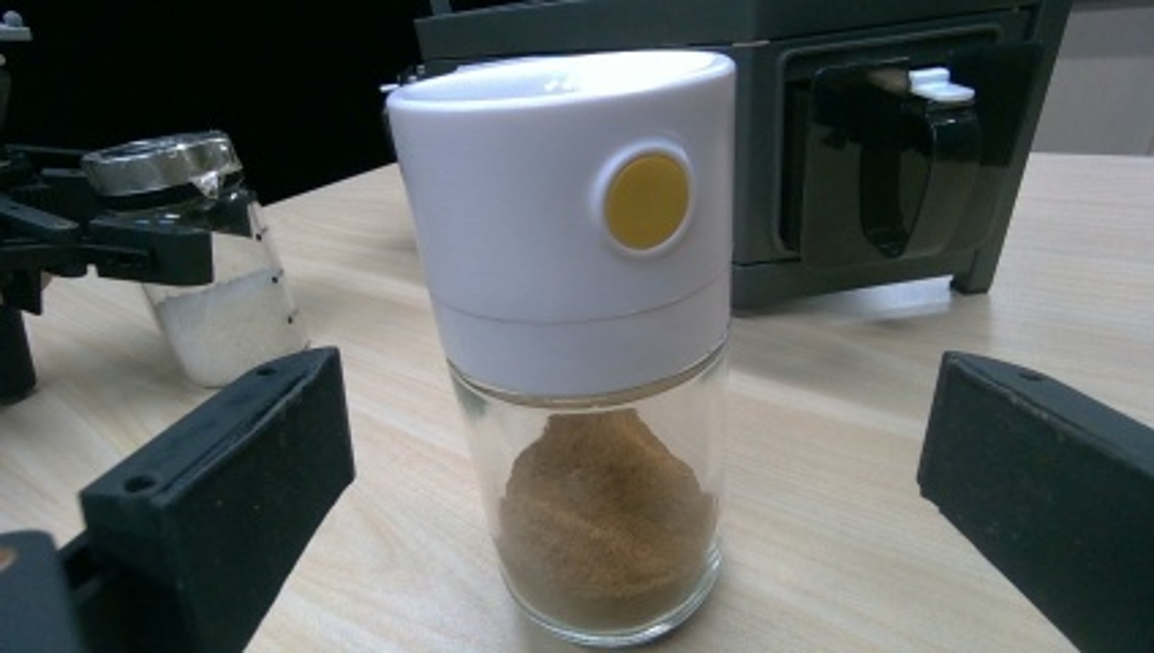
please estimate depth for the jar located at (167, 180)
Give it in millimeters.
Around 243mm

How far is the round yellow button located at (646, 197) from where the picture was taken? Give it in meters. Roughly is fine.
Around 0.09m

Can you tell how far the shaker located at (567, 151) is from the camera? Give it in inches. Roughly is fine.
Around 3in

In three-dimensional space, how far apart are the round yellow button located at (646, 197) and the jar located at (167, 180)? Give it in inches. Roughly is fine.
Around 9in

